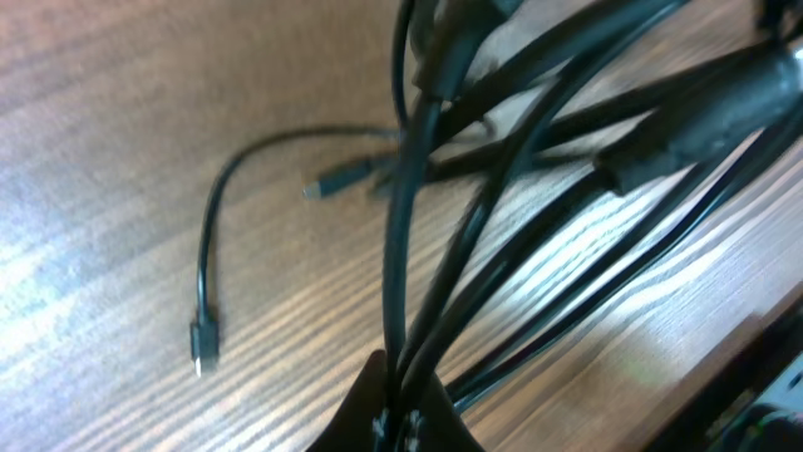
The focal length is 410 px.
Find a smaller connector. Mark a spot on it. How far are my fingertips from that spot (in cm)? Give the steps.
Where the fingertips would meet: pixel (398, 371), depth ≈ 9.5 cm
Smaller connector: pixel (205, 340), depth ≈ 17.0 cm
Forward = object depth − fingertip depth = 17.0 − 9.5 = 7.5 cm
Right of the fingertips ≈ -8.2 cm
Down from the fingertips ≈ 1.4 cm
Straight-line distance = √(forward² + right² + down²) = √(7.5² + (-8.2)² + 1.4²) = 11.2 cm
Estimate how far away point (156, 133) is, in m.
0.16
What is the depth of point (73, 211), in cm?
15.1
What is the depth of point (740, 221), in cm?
27.7
